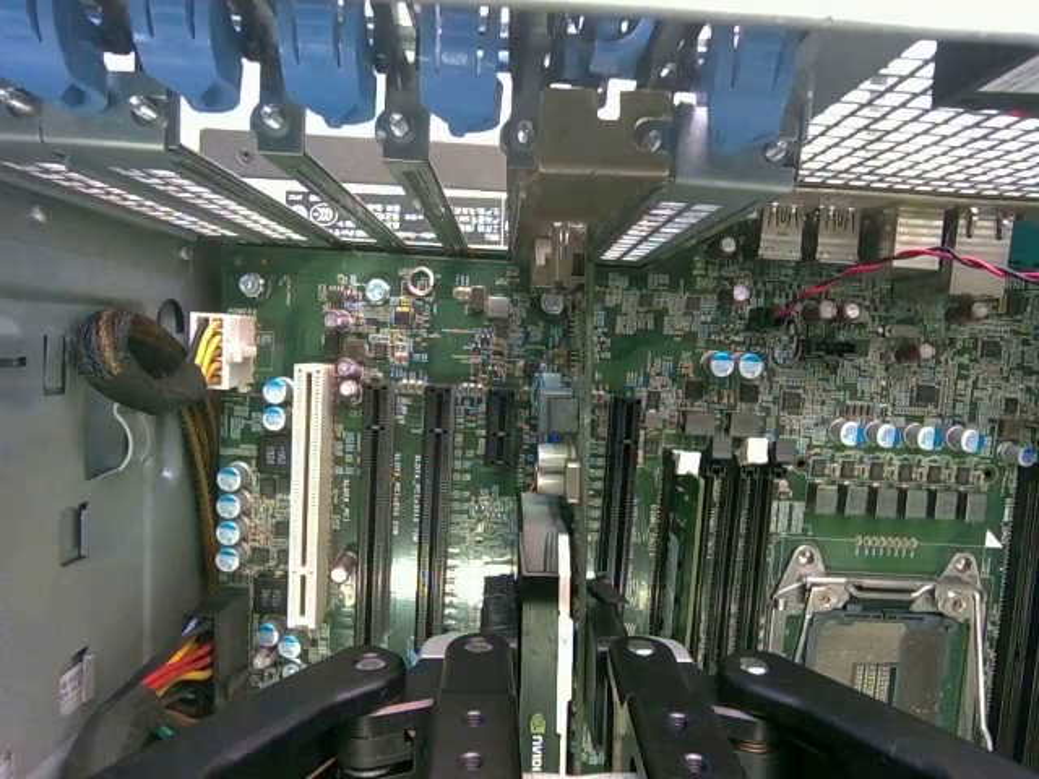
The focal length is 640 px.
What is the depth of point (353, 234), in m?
0.191
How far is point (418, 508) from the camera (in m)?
0.218
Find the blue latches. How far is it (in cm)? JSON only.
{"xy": [325, 57], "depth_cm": 8.8}
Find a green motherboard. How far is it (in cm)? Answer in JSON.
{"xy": [408, 325], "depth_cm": 21.3}
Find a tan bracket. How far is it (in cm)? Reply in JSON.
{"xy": [569, 161], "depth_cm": 10.4}
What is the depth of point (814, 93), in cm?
11.2
